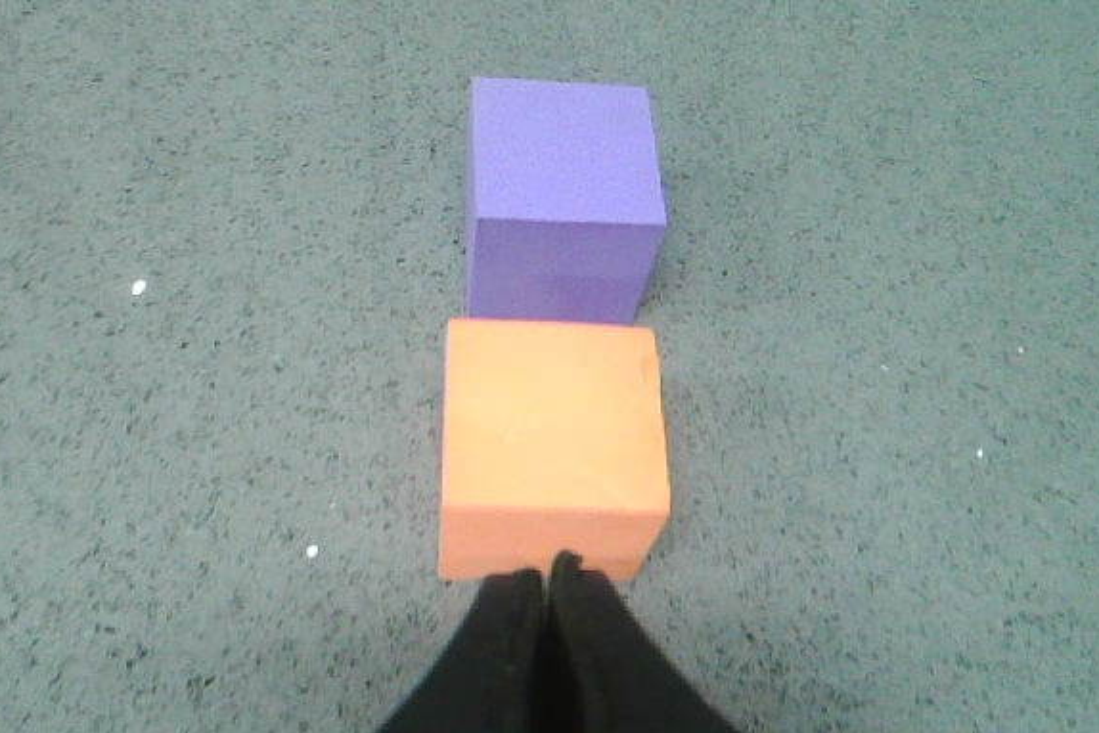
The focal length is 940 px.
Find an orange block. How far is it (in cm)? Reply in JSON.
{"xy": [556, 467], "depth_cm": 25.5}
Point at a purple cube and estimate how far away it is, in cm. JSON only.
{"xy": [565, 205], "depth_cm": 29.9}
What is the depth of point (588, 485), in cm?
25.3
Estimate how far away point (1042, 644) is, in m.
0.310
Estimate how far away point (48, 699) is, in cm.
26.7
